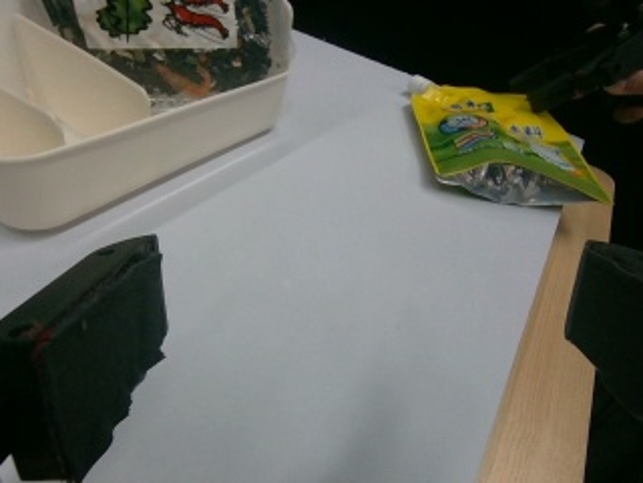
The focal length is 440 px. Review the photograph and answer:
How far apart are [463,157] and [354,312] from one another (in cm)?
17.1

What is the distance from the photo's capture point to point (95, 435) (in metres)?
0.07

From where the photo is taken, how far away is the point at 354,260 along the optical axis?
25.7cm

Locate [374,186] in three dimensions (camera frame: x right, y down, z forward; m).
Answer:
(0.040, -0.041, 0.323)

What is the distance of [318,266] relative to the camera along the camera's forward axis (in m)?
0.25

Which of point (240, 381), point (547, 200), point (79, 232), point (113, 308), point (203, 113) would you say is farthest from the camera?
point (547, 200)

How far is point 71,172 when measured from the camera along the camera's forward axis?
209 millimetres

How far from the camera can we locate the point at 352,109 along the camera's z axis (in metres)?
0.42

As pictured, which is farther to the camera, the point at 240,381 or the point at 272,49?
the point at 272,49

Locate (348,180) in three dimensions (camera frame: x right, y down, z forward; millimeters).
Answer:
(20, -45, 323)

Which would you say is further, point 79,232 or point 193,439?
point 79,232

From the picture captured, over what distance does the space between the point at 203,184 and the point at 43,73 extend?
126 mm

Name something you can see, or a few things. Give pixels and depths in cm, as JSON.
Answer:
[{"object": "tray", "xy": [101, 151], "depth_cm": 21.7}, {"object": "yellow pouch", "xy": [503, 145], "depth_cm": 33.0}]

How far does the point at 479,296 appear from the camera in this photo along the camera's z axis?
25.4cm

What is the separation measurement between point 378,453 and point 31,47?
311mm

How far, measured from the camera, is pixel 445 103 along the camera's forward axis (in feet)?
1.39

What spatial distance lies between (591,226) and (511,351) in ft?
0.66

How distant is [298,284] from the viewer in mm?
234
